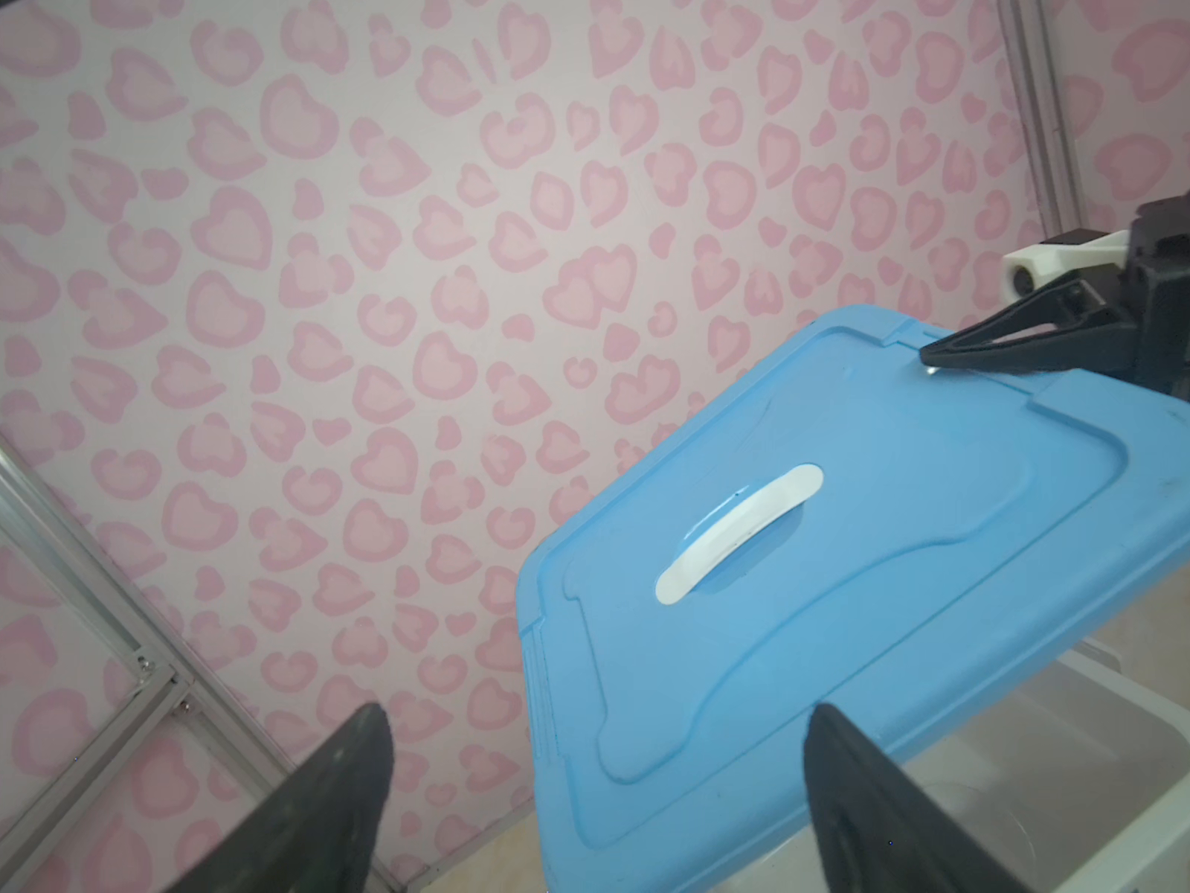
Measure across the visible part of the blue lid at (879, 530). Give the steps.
Real size ≈ 31.5 cm
Edge pixels: (536, 785), (1092, 373)
Size in pixels = √((1092 - 536)² + (785 - 373)²) = 692 px
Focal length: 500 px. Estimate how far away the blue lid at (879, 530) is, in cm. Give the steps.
Distance from the camera = focal length · real size / size in pixels = 500 · 31.5 / 692 = 22.8 cm
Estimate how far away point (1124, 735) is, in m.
0.296
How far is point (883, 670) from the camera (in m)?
0.191
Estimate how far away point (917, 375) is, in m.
0.280
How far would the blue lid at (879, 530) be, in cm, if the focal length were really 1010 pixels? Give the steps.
Distance from the camera = focal length · real size / size in pixels = 1010 · 31.5 / 692 = 46.0 cm
